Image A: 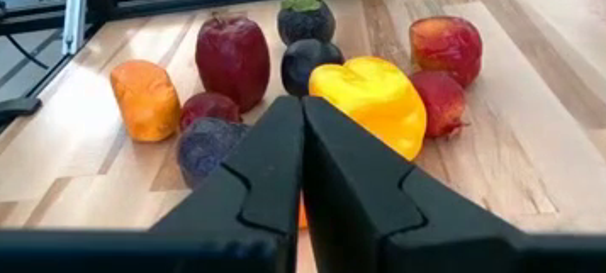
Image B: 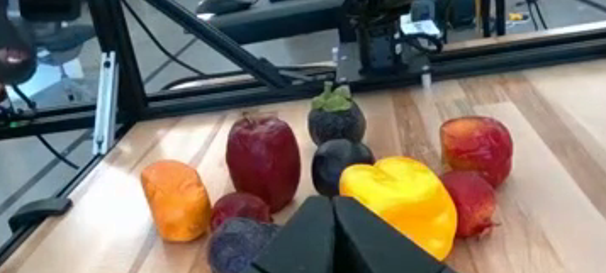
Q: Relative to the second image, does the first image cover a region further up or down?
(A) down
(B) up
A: A
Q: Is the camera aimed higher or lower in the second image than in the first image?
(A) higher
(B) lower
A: A
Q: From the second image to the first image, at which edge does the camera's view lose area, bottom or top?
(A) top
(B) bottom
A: A
